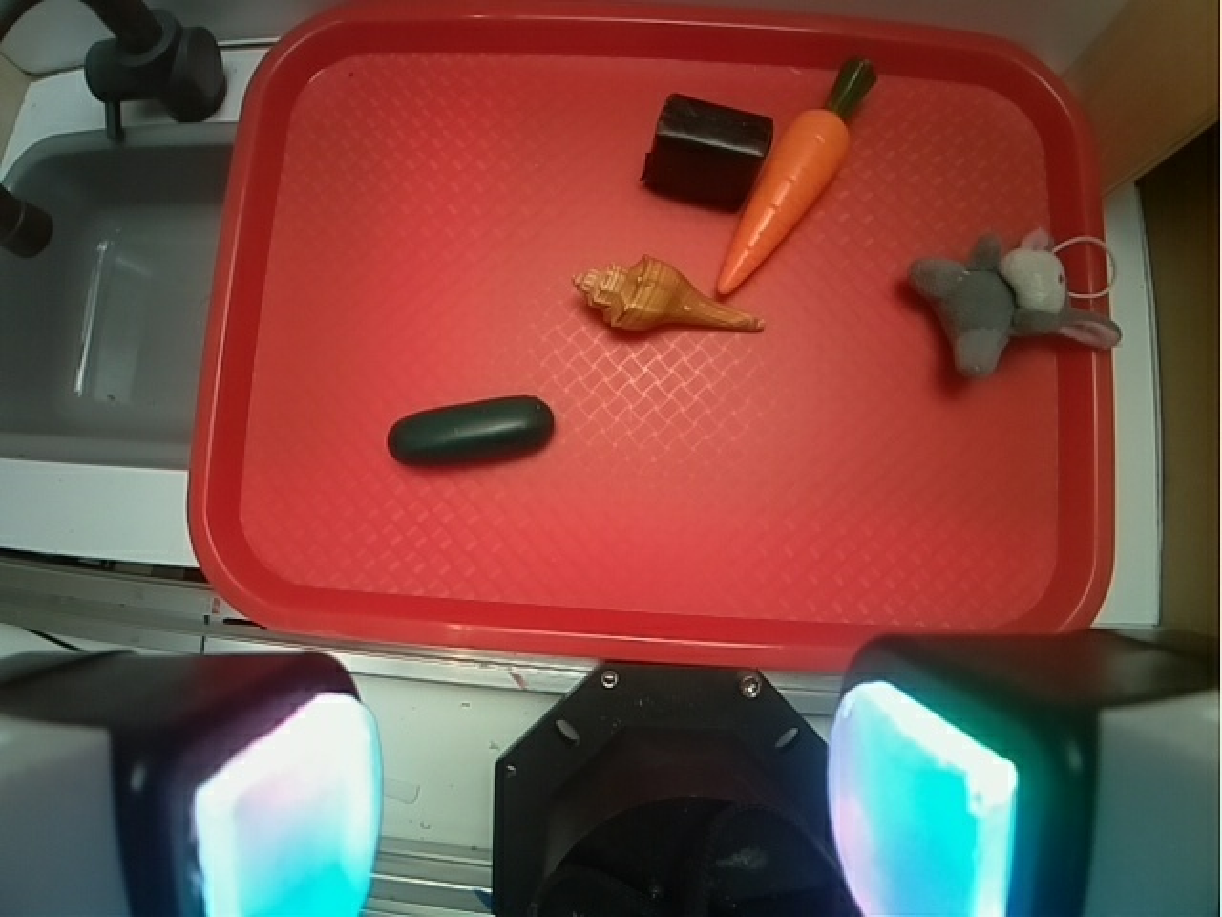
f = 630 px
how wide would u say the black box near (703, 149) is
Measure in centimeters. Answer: approximately 4.7 centimeters
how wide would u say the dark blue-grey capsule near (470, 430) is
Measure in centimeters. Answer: approximately 2.7 centimeters
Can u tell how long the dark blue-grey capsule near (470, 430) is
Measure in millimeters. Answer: approximately 76 millimeters
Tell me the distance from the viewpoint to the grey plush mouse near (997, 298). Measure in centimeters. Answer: approximately 26.7 centimeters
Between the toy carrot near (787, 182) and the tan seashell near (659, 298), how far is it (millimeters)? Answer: approximately 81 millimeters
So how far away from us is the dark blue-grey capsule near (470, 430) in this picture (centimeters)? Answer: approximately 28.1 centimeters
